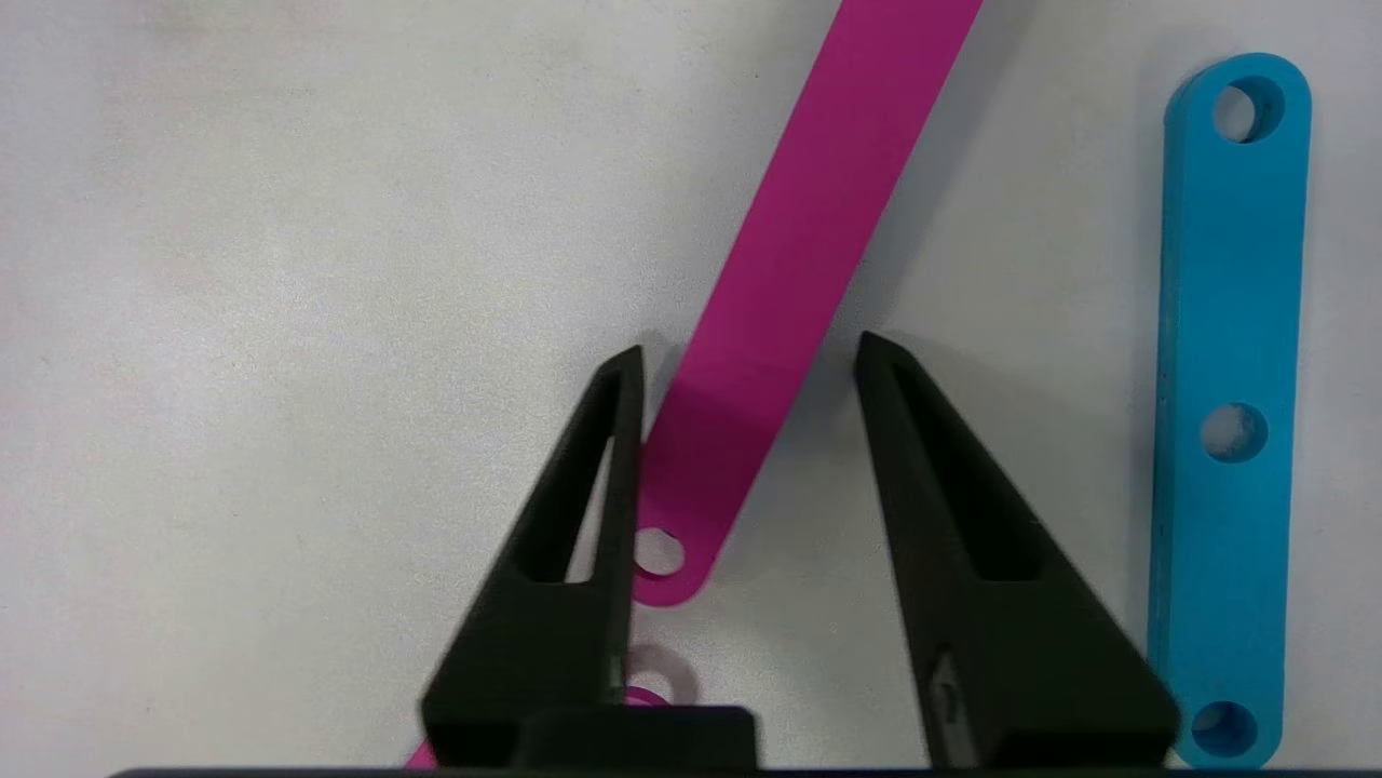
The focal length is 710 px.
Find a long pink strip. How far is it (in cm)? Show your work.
Location: (894, 39)
Edges: (726, 261), (833, 312)
Size in pixels = √((833 - 726)² + (312 - 261)²) = 119 px
True size ≈ 2.2 cm
Depth = focal length · true size / size in pixels = 710 · 2.2 / 119 = 13.1 cm
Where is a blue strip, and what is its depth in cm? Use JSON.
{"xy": [1235, 182], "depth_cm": 11.0}
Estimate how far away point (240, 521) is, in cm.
14.4
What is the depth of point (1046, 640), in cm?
8.2
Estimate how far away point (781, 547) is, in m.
0.13
